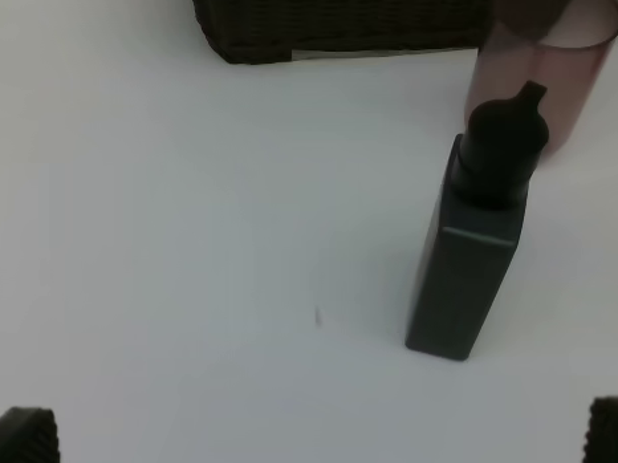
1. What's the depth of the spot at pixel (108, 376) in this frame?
Somewhere near 39.5 centimetres.
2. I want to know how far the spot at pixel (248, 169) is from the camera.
Roughly 48.1 centimetres from the viewpoint.
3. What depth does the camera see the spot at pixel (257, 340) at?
It's about 41.2 centimetres away.
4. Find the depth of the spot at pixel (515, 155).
That's 30.9 centimetres.
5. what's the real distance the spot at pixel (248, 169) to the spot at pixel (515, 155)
Somewhere around 20.7 centimetres.
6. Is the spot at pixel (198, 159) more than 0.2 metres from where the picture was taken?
yes
